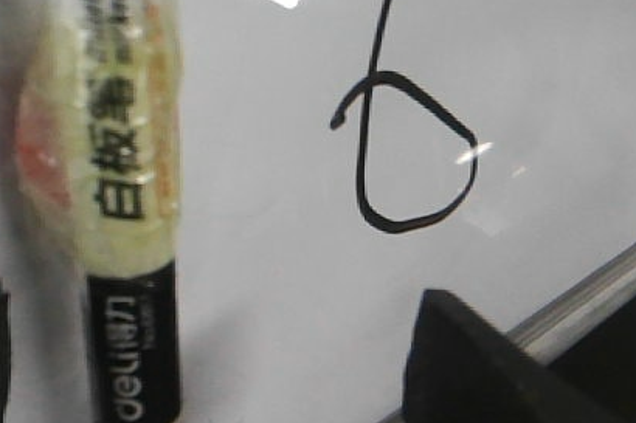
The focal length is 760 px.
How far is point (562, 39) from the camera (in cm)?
22.4
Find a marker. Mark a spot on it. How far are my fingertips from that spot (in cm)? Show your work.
Where the fingertips would meet: pixel (207, 339), depth ≈ 11.6 cm
Marker: pixel (96, 129), depth ≈ 10.6 cm
Forward = object depth - fingertip depth = 10.6 - 11.6 = -1.0 cm
Right of the fingertips ≈ -1.5 cm
Down from the fingertips ≈ -3.2 cm
Straight-line distance = √(forward² + right² + down²) = √((-1.0)² + (-1.5)² + (-3.2)²) = 3.7 cm
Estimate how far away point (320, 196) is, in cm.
17.5
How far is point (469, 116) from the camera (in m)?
0.206
